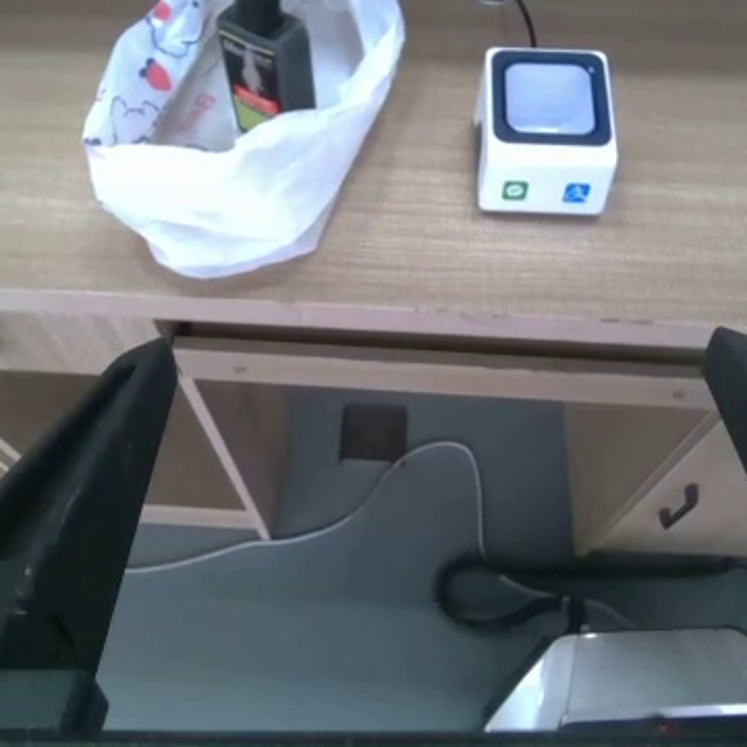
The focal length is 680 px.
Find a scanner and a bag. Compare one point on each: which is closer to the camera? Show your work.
Scanner: at (548, 127), depth ≈ 48.9 cm
Bag: at (229, 169), depth ≈ 42.1 cm
Depths: 42.1 < 48.9
Answer: bag
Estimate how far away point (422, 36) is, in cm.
63.8
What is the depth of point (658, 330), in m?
0.483
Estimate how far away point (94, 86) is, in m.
0.596
